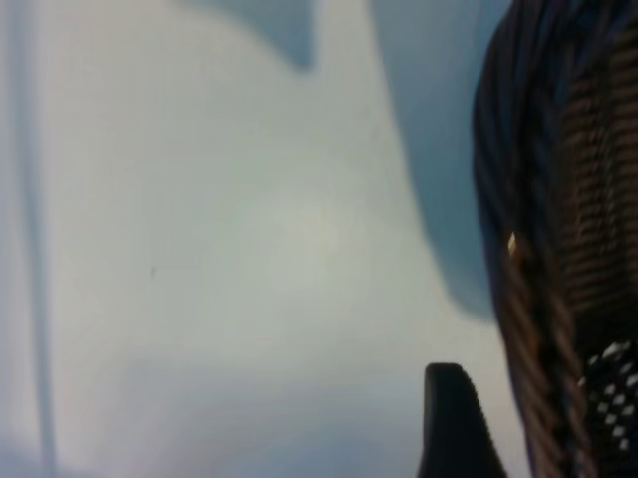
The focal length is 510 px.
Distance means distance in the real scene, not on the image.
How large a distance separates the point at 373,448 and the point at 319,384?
0.045 metres

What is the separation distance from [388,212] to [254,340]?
72 mm

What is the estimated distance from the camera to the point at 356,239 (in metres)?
0.186

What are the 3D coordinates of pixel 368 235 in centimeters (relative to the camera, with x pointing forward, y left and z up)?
(18.6, -1.5, -0.4)

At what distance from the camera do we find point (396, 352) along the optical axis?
0.676 ft

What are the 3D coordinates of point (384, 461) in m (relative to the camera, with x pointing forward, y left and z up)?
(0.232, -0.026, -0.106)

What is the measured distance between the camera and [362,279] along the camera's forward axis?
19.2cm

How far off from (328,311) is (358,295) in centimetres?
1.3

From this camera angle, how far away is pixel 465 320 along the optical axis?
20.3cm

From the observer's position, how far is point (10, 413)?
0.214 meters

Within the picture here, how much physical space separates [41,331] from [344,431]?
0.129 m

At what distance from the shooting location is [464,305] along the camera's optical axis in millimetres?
200

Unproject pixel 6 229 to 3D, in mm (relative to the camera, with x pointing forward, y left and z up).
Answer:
(184, 113, -1)

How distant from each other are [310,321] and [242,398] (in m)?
0.047

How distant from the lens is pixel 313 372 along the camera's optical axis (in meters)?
0.208

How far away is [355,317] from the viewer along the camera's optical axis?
0.649 feet

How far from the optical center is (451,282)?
0.642 ft

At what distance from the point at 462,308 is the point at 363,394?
55 mm
